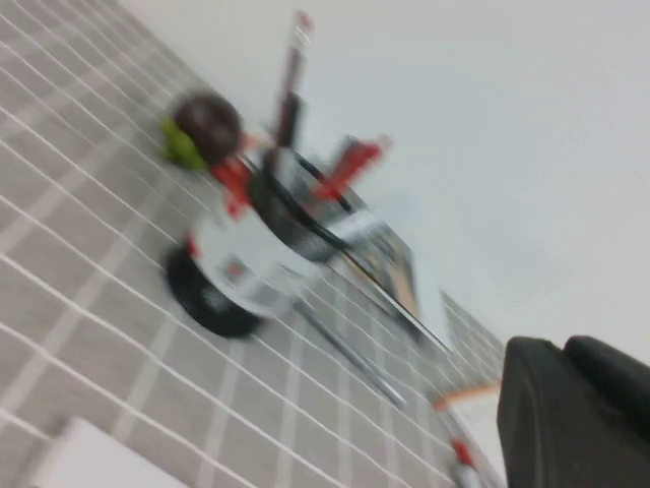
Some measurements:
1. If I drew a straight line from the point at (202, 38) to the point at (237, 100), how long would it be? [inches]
3.1
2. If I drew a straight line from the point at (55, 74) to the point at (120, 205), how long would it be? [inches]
5.6
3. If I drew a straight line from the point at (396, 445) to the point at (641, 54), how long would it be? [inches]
20.1
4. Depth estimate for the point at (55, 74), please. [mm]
476
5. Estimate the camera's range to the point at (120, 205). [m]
0.413
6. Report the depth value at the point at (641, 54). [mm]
674
